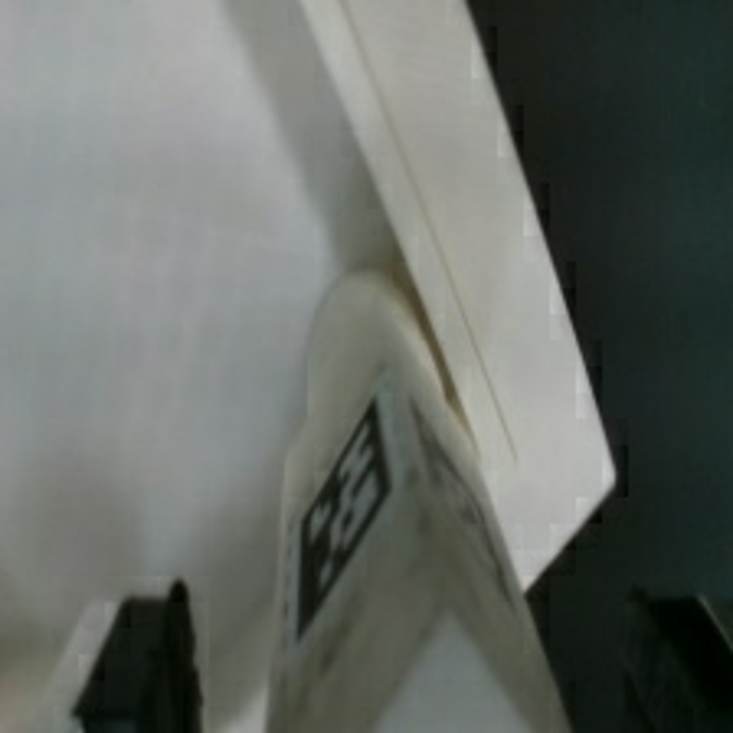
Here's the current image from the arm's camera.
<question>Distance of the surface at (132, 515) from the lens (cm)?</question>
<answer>14.8 cm</answer>
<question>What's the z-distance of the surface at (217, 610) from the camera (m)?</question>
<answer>0.158 m</answer>
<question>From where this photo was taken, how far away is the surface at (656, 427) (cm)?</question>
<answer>16.6 cm</answer>
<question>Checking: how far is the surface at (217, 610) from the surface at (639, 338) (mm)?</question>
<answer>137 mm</answer>
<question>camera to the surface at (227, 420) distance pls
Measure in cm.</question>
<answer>14.6 cm</answer>
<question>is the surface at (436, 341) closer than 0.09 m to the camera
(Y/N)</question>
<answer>N</answer>
